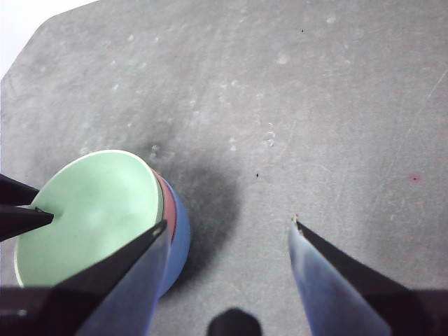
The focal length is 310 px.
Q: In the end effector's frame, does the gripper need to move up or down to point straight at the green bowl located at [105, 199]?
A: down
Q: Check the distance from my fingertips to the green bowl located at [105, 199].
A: 26.9cm
